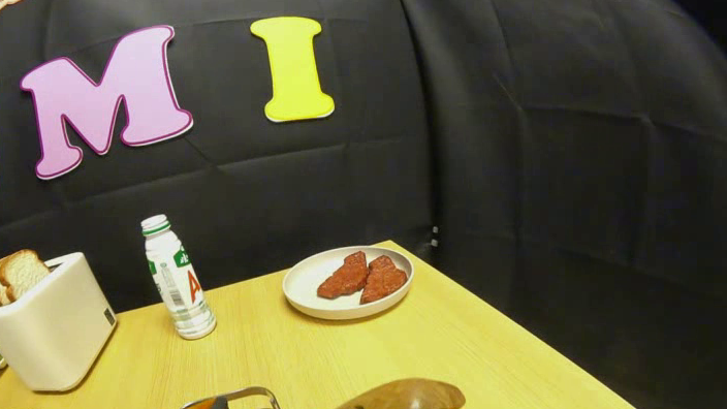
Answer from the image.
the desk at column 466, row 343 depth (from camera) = 329 mm
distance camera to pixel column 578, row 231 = 621 mm
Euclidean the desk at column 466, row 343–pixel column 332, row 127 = 583 mm
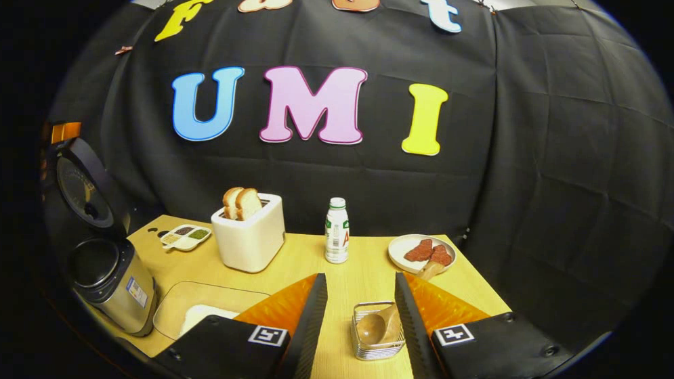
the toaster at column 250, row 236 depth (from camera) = 461 mm
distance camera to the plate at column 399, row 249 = 608 mm
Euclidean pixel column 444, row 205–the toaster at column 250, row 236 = 751 mm
